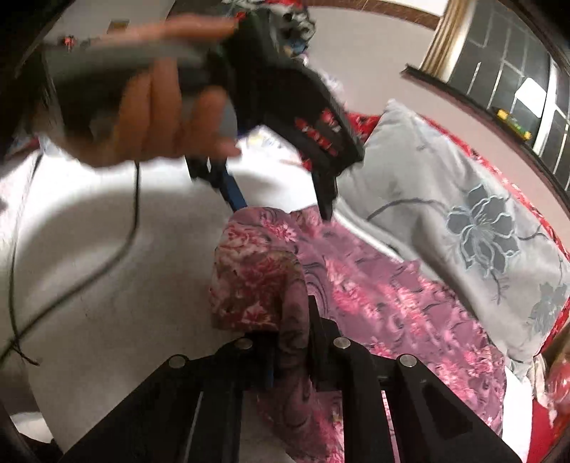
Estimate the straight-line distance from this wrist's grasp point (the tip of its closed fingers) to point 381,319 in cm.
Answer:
7.7

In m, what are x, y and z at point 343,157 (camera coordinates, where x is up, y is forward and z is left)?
(0.055, 0.129, -0.034)

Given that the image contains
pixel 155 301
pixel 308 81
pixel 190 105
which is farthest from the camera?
pixel 155 301

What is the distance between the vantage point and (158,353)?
9.8 cm

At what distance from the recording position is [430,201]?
0.978 ft

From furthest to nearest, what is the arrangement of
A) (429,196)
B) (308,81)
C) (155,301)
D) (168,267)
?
(429,196), (168,267), (155,301), (308,81)

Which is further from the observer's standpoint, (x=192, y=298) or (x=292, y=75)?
(x=192, y=298)

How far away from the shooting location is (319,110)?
0.11 metres

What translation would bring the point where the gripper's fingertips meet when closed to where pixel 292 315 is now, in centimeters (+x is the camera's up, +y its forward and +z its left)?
(0.8, -4.7, 0.0)

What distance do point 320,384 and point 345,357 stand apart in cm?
1.4

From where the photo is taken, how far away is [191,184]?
0.25 meters

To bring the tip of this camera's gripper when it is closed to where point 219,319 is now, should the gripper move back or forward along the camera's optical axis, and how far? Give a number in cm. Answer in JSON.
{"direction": "back", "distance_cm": 3.8}

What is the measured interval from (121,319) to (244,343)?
0.09m

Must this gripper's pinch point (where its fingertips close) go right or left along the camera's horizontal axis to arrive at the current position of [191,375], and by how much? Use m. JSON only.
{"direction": "left", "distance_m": 0.035}

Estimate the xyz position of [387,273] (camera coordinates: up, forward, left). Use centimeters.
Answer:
(-3.3, 21.8, -10.5)

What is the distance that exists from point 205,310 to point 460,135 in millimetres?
809

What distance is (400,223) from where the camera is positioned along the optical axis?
0.33 m

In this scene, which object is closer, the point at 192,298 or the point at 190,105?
the point at 190,105

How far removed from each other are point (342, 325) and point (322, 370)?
0.07m

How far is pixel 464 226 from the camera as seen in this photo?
0.28 m

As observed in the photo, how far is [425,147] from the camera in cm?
30.3

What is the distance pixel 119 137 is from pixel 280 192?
0.29 m

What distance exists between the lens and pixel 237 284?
94 mm

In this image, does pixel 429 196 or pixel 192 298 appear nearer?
pixel 192 298

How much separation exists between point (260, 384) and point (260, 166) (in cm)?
39.6

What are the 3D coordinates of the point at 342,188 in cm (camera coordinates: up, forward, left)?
(9.7, 37.5, -9.4)

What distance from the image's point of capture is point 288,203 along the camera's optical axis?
0.32 meters
